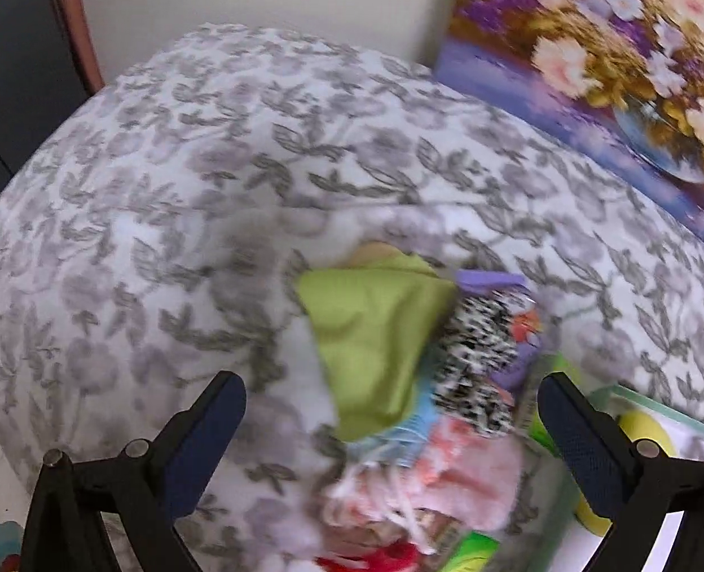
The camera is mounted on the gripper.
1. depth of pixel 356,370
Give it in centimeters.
approximately 21.2 cm
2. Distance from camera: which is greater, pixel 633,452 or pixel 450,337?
pixel 450,337
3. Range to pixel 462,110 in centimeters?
approximately 36.8 cm
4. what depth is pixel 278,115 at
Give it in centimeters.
approximately 35.6 cm
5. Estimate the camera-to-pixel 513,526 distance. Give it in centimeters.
approximately 18.5 cm
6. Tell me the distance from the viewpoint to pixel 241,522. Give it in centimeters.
approximately 18.9 cm
